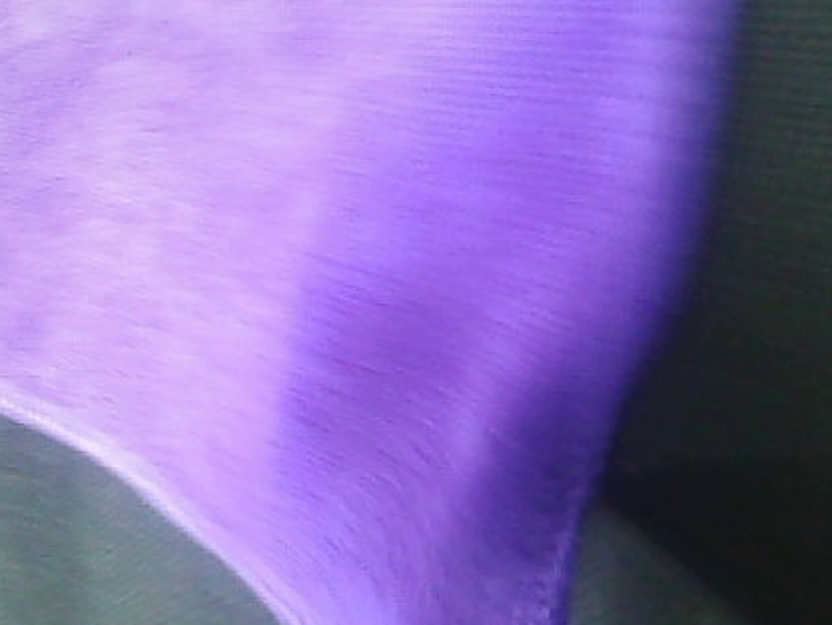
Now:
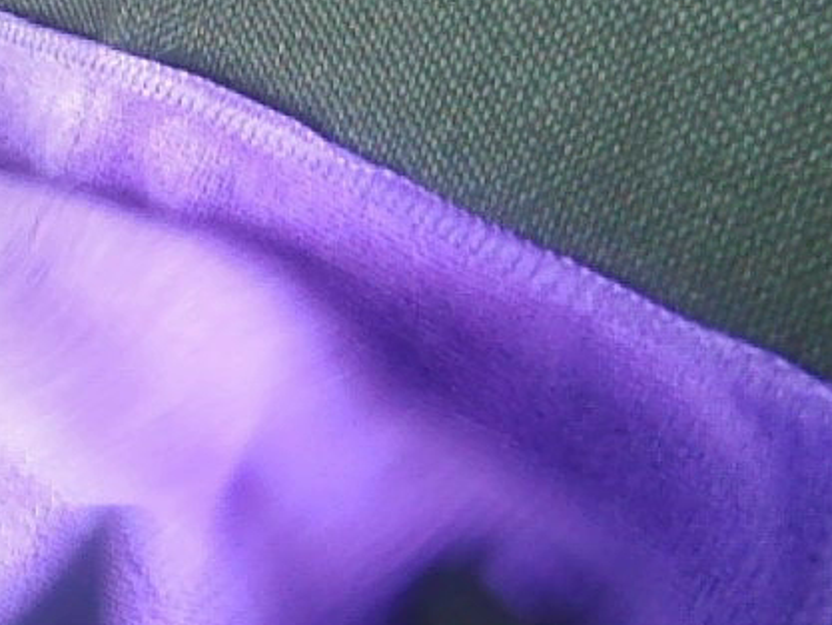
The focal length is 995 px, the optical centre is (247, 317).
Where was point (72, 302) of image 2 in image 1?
out of view
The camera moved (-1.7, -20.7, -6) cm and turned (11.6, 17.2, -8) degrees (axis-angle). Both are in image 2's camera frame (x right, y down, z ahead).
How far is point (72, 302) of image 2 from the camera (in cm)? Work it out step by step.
Match in image 1: out of view, so can't triangulate
Estimated depth ~ 15.5 cm
